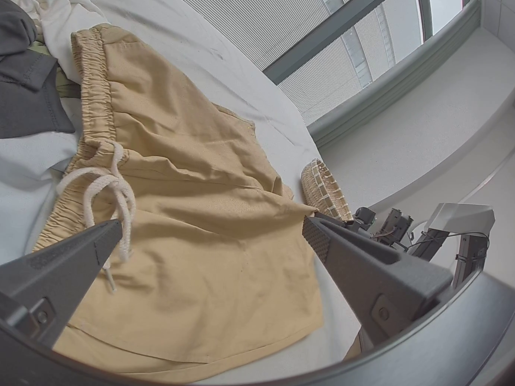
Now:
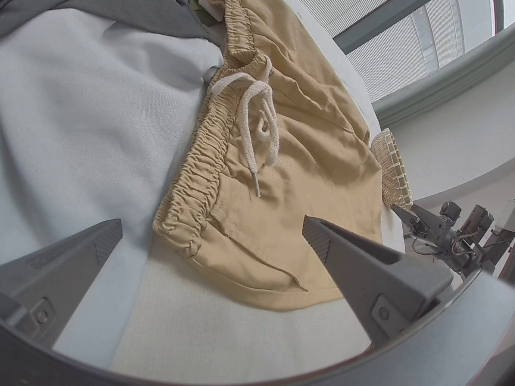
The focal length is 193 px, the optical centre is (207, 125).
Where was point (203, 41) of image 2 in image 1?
[47, 135]
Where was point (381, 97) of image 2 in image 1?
[318, 118]
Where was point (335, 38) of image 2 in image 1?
[267, 69]
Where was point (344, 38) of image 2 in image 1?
[278, 67]
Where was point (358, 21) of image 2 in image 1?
[289, 51]
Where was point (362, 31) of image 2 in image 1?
[293, 60]
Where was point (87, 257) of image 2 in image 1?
on the gripper
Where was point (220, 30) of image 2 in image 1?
hidden
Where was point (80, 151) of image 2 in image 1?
out of view
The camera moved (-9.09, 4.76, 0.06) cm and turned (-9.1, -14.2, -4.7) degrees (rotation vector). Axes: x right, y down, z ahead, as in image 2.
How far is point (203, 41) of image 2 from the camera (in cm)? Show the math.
Match in image 1: (47, 135)
Lens distortion: too large to triangulate
Estimated depth ≈ 15.1 cm
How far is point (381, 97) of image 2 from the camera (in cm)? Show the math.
Match in image 1: (318, 118)
Lens distortion: too large to triangulate
Estimated depth ≈ 138.6 cm
